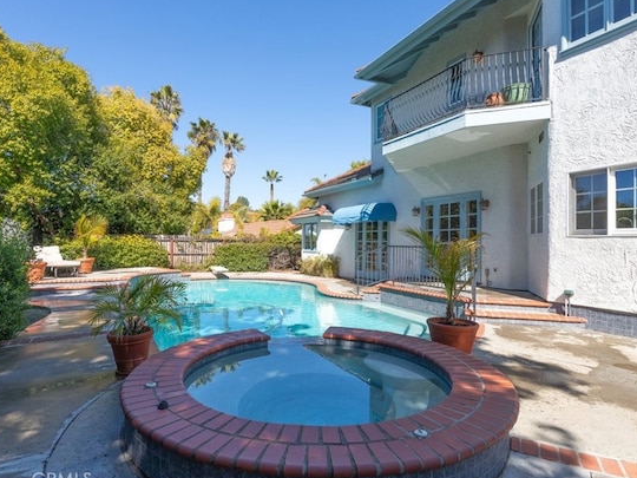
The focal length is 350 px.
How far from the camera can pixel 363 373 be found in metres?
6.14

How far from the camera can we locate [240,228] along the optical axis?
44913mm

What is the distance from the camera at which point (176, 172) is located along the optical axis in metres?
32.9

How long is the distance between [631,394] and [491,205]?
9.38m

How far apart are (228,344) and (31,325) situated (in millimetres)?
6718

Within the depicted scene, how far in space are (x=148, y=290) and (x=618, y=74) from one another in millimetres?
12417

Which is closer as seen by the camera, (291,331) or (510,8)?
(291,331)

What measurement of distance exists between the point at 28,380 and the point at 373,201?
1706 centimetres

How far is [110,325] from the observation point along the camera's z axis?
8834mm

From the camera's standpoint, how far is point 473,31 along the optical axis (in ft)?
48.4

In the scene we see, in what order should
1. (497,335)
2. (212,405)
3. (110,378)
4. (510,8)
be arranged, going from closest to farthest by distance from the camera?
(212,405) → (110,378) → (497,335) → (510,8)

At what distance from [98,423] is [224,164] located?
58.1 meters

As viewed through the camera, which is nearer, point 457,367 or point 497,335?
point 457,367

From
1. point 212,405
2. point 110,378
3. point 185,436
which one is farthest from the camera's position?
point 110,378

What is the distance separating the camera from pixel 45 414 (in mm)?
4503

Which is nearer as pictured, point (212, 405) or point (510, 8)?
point (212, 405)

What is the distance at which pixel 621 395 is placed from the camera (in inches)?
221

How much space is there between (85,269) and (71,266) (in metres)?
1.91

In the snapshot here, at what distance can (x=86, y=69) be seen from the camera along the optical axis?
2647 centimetres

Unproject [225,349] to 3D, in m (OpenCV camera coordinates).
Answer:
(-1.74, 2.06, 6.46)

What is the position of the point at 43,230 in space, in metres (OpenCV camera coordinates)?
(-19.81, -0.60, 24.30)

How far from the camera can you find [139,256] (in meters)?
24.8

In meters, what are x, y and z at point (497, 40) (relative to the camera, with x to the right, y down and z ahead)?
(6.90, -7.69, 13.86)
